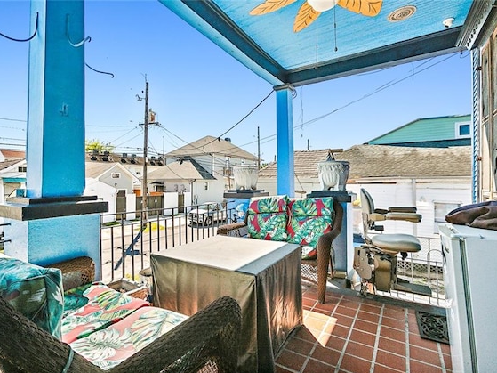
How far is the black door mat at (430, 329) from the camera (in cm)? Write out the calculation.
Endpoints: (417, 327), (447, 327)
Physical size ≈ 24.6 cm
Size in the image = 447 - 417 = 30 px
Focal length ≈ 270 px
Distance = focal length * physical size / size in the image = 270 * 24.6 / 30 = 221.4 cm
